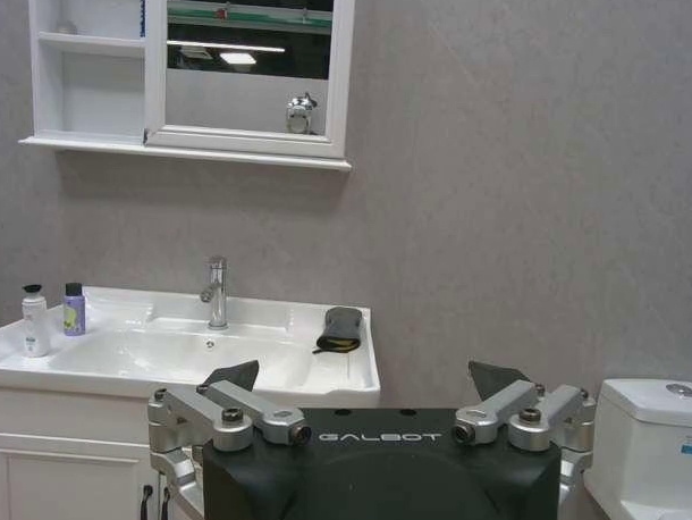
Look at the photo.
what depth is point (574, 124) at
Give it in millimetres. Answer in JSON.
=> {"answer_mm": 1077}
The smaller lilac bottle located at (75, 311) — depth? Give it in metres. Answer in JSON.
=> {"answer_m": 0.979}
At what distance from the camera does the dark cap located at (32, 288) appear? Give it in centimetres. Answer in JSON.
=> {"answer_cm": 83.1}
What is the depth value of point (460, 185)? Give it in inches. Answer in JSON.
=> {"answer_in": 43.7}
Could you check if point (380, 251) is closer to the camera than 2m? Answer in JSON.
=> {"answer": true}
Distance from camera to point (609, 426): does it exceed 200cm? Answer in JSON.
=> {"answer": false}
